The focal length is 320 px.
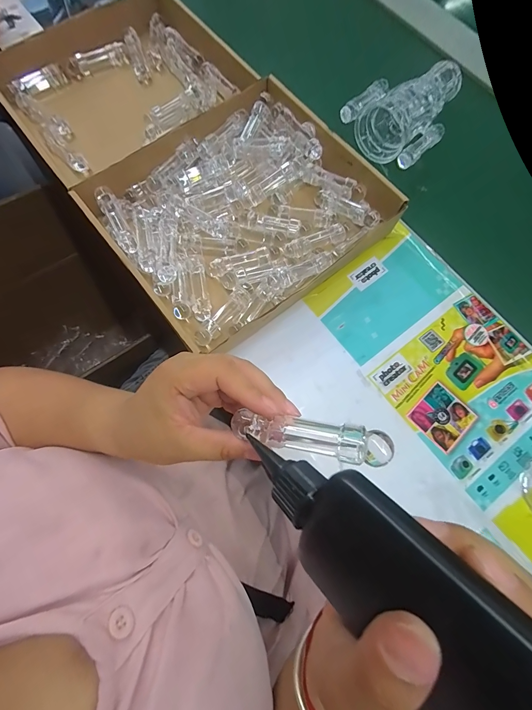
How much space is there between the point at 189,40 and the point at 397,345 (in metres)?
0.598

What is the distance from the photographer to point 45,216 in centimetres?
69.4

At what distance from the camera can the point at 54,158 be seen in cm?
46.6

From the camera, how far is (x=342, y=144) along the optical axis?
0.407 m

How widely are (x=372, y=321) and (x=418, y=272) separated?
96 mm

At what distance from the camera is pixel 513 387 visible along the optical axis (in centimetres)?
38.5

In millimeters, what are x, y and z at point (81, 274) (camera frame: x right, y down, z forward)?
(-497, -217, 869)

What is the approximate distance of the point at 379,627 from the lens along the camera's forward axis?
0.362 ft

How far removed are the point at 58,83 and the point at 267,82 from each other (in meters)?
0.329

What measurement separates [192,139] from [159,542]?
0.467m

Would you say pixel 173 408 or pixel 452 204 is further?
pixel 452 204

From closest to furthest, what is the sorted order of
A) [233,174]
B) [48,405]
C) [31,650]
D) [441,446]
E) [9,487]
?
1. [31,650]
2. [9,487]
3. [48,405]
4. [441,446]
5. [233,174]

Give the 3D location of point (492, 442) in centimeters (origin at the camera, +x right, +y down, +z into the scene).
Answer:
(26.1, 10.0, 37.2)

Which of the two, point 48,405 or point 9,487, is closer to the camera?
point 9,487

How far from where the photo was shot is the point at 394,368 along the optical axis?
1.287 ft

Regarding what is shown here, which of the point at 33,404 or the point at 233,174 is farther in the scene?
the point at 233,174

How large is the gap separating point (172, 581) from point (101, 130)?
2.101 feet

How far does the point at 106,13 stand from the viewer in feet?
1.575

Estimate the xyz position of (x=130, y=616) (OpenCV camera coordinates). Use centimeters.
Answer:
(-8.0, 15.5, 19.1)

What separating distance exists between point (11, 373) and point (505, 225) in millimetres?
636

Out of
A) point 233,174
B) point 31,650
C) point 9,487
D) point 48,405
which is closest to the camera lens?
point 31,650

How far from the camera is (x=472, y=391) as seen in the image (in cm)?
38.6

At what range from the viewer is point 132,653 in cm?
17.9
